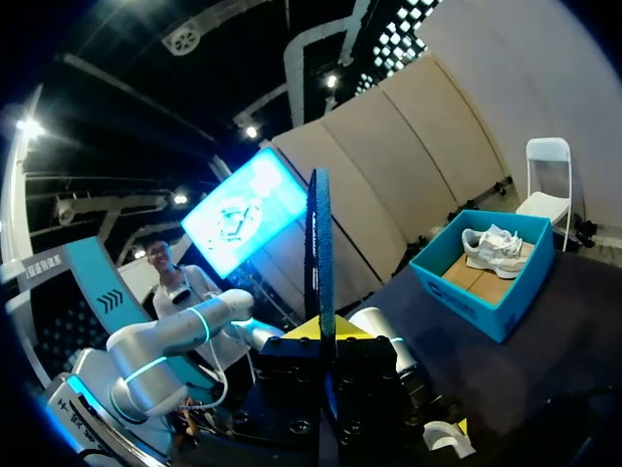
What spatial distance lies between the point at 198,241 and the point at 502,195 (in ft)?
10.737

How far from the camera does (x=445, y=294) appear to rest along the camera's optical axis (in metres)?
0.469

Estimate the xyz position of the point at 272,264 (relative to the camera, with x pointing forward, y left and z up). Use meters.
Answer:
(2.179, 0.402, -0.323)

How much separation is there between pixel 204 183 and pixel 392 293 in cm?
535.2

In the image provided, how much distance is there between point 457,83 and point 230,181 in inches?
101.61

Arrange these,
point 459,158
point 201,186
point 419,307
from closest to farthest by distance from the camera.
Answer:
point 419,307, point 459,158, point 201,186

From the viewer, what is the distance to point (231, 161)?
4.929 m

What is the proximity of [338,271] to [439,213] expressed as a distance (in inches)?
55.66

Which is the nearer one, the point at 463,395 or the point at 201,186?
the point at 463,395

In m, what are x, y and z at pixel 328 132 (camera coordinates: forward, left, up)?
(2.076, -0.165, 1.085)

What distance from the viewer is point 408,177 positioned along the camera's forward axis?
83.38 inches

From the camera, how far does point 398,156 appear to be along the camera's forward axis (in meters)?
2.075

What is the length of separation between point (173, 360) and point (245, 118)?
4.942m

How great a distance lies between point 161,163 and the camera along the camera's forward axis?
3.785 meters

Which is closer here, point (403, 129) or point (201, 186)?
point (403, 129)

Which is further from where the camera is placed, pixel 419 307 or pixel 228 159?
pixel 228 159

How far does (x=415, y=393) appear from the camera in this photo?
0.883 feet

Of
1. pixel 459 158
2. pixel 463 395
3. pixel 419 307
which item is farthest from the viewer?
pixel 459 158

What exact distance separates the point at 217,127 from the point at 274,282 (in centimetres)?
397.9

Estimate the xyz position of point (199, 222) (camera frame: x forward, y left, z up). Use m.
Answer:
(1.652, 0.967, 0.099)

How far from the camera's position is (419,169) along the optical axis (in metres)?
2.077

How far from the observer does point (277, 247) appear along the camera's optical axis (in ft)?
6.827

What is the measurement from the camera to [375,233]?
6.773 feet
